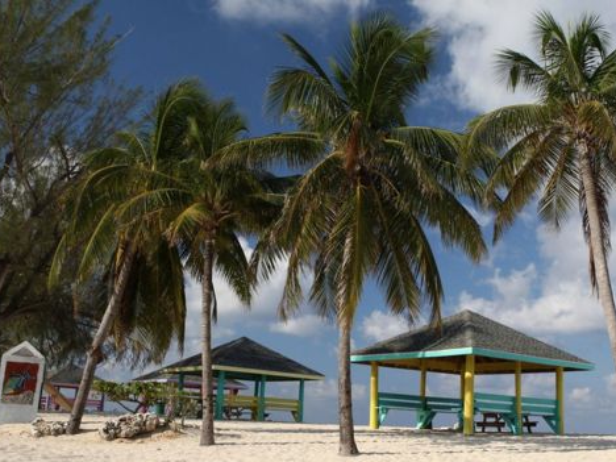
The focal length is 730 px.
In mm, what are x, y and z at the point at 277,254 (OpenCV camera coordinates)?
(-656, 504, 15482)

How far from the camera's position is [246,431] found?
63.5 ft

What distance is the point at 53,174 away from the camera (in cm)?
2469

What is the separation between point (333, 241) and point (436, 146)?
283 centimetres

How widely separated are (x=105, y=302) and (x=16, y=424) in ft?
18.5

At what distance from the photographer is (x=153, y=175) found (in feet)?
53.9

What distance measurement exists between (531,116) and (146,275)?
1052 cm

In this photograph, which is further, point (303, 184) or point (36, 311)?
point (36, 311)

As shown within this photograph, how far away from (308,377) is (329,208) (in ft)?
52.5

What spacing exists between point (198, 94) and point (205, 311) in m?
5.18

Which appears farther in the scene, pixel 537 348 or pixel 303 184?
pixel 537 348

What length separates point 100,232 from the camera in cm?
1644

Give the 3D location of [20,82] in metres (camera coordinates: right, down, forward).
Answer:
(-9.23, -4.78, 23.67)

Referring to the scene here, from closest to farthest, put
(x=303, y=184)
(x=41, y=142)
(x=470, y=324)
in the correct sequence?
(x=303, y=184) → (x=470, y=324) → (x=41, y=142)

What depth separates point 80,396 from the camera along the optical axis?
17.4 metres

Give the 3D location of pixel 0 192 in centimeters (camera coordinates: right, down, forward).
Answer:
(-1004, -125, 2410)

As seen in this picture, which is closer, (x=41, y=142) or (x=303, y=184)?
(x=303, y=184)

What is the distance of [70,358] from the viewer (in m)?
28.4

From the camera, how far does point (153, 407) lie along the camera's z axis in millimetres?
26263

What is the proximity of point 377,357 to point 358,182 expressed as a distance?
8417 mm

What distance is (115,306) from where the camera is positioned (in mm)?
17643

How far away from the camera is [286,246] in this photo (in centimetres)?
1478

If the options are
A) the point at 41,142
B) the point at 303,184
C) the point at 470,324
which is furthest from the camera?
the point at 41,142
